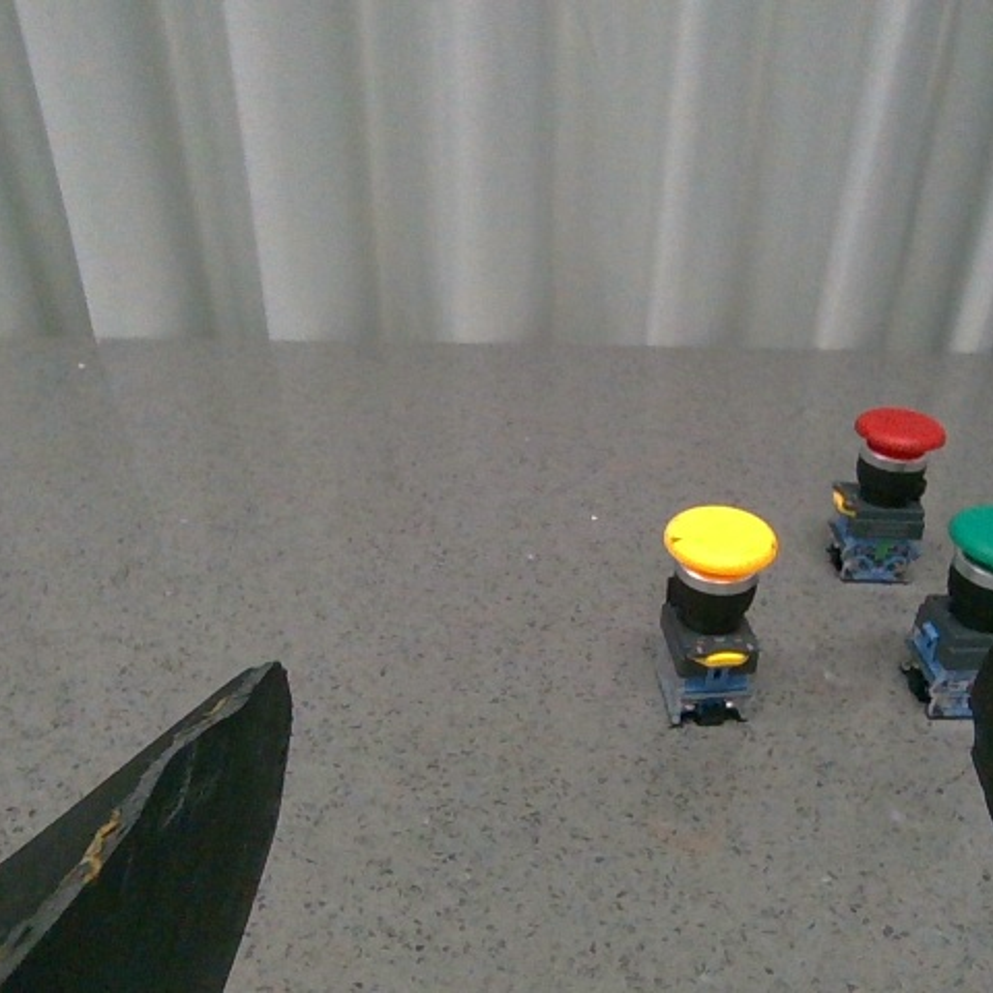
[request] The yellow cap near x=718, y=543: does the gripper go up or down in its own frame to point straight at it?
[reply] Move the gripper down.
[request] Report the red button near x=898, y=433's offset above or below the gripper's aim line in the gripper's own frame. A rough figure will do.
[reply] You'd move 8 cm down.
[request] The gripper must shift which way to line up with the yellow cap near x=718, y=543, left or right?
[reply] My answer: right.
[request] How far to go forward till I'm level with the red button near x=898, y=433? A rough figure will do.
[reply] Around 25 cm to go.
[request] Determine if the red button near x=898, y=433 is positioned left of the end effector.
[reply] No
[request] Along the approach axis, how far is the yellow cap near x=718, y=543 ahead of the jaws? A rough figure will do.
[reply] Approx. 16 cm.
